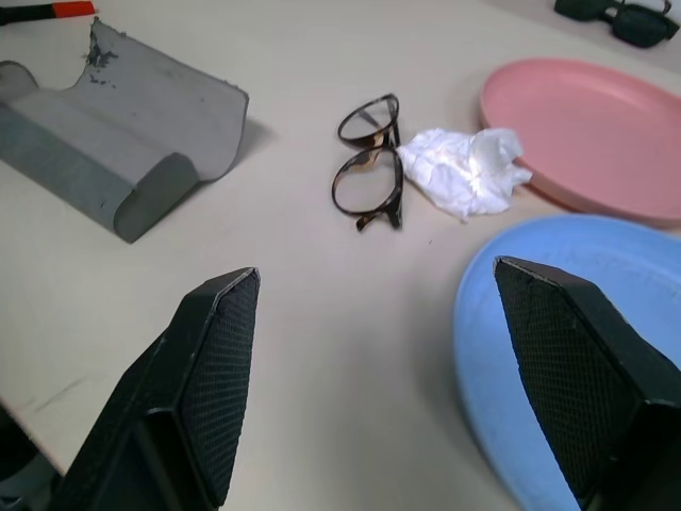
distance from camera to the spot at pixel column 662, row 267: 25.1 centimetres.
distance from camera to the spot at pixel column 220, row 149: 28.1 centimetres.
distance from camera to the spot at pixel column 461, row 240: 26.2 centimetres.
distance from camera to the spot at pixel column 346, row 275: 23.5 centimetres.
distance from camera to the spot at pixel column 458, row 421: 18.9 centimetres.
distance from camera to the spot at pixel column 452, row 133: 29.6 centimetres.
